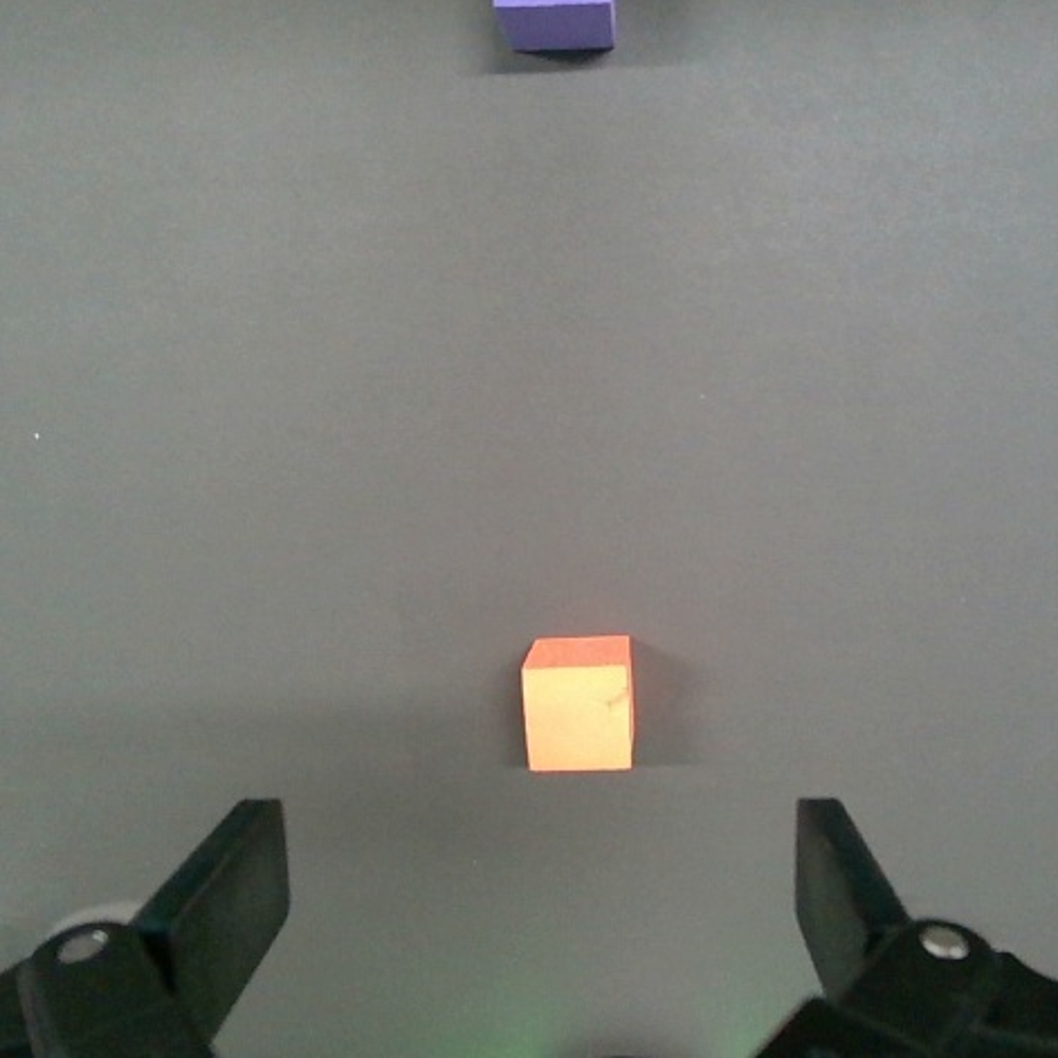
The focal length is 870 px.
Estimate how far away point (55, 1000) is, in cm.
9.7
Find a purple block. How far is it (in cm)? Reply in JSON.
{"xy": [546, 14], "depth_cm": 45.8}
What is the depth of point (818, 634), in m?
0.541
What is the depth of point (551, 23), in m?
0.470
